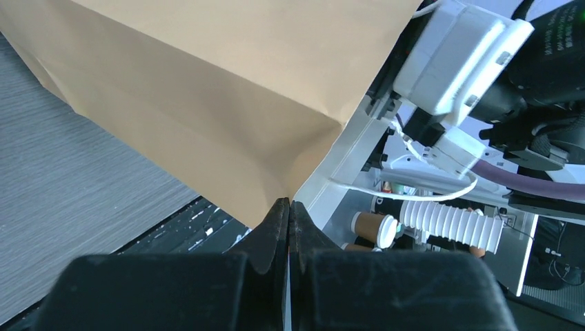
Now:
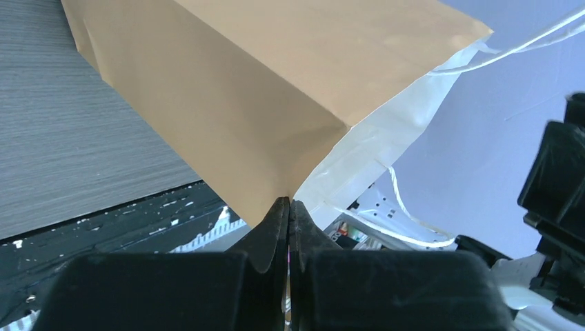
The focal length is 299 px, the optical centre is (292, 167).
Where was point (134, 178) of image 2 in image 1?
[153, 200]
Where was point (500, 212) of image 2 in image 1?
hidden
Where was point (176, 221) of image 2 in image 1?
[211, 230]
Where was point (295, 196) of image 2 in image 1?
moved
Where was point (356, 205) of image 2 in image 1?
[384, 157]
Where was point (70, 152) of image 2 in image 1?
[79, 193]
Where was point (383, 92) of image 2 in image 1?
moved
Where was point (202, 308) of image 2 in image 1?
on the gripper
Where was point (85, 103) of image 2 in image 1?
[74, 141]
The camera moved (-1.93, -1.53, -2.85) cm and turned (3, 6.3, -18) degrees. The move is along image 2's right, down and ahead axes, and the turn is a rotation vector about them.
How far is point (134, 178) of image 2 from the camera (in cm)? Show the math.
In image 1: (153, 200)
Lens distortion: small
With the camera's turn undone = (153, 200) rotated by (-3, -6.3, 18) degrees = (104, 165)
Disparity in x = 104 - 134 = -30 px
Pixels from centre = 104 - 292 = -188 px
Depth = (focal length · move right - pixels from centre · move ahead) / disparity = (299 · (-1.93) - (-188) · (-2.85)) / (-30) = (-577.07 - 535.8) / (-30) = -1112.87 / (-30) = 37.1 cm
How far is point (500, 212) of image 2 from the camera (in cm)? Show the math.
In image 1: hidden, so can't triangulate
Depth by eye ≈ 70.4 cm
